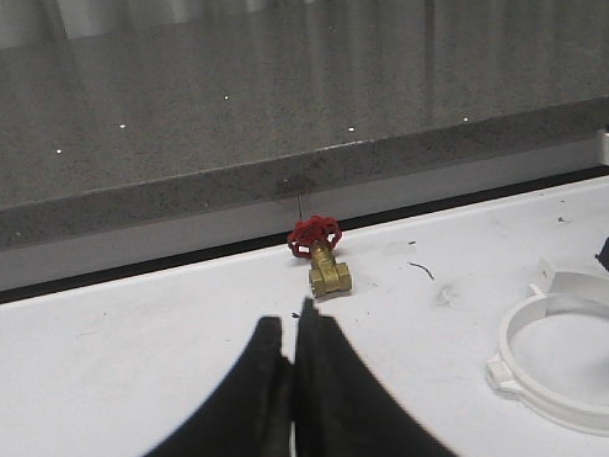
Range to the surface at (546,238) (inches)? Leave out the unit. 22.3
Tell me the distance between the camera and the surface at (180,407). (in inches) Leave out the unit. 17.4
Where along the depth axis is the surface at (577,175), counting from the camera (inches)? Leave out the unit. 25.6
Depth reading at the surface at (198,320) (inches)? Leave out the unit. 20.5
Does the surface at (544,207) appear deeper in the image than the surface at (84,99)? No.
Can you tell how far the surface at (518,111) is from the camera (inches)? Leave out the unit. 23.1
